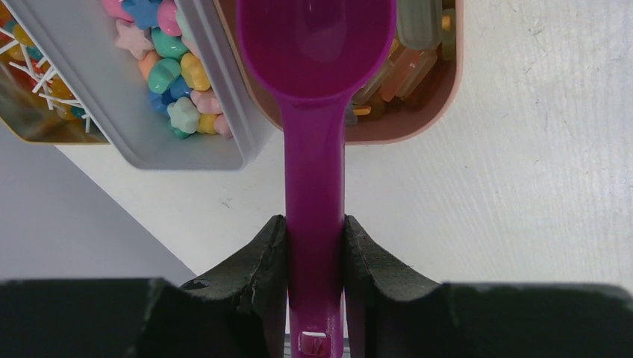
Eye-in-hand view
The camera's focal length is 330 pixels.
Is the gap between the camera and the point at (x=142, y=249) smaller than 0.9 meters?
yes
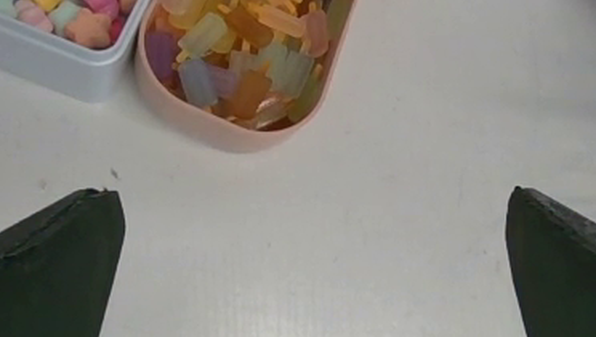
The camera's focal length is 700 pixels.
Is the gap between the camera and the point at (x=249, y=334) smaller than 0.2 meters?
no
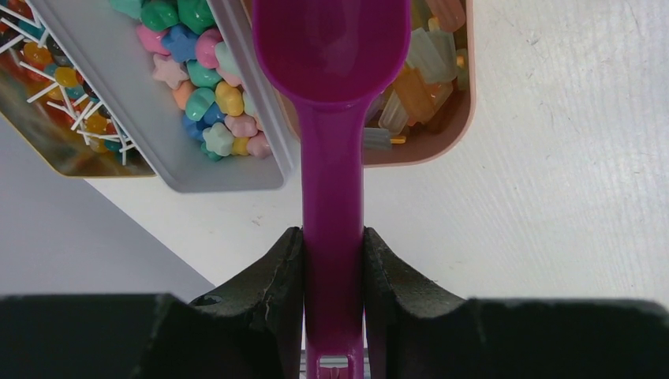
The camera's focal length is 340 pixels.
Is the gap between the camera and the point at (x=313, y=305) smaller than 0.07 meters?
no
